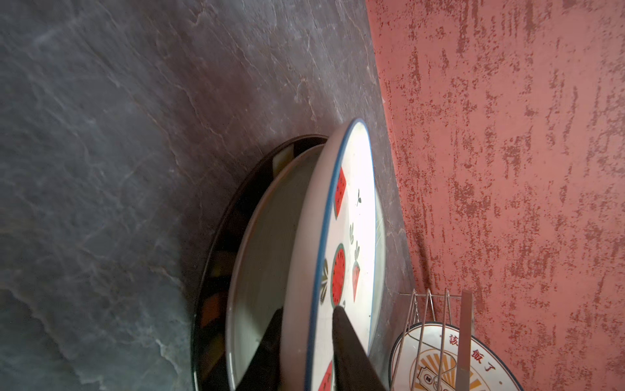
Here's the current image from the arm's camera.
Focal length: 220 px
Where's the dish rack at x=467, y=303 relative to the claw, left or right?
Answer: right
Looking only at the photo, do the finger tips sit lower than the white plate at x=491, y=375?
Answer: no
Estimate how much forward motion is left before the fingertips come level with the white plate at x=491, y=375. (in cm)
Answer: 11.0
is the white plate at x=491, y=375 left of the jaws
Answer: no
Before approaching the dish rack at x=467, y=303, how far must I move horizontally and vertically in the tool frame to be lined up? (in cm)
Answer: 24.1 right, 20.2 down
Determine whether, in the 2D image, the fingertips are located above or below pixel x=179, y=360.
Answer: above
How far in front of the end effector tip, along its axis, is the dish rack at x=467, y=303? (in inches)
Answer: 6.5
